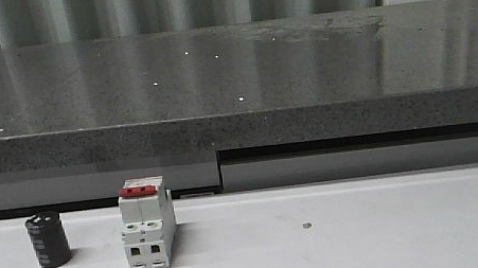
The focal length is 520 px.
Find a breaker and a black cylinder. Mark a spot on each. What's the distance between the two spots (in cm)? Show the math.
Breaker: pixel (145, 203), depth: about 45.6 cm
Black cylinder: pixel (43, 227), depth: about 47.4 cm
Gap in the image plane: about 9.7 cm
Depth gap = 47.4 - 45.6 = 1.8 cm
Distance = sqrt(gap in the image plane^2 + depth gap^2) = sqrt(9.7^2 + 1.8^2) = 9.9 cm
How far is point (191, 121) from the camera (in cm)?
54.1
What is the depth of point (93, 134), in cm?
54.2
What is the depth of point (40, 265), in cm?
49.7
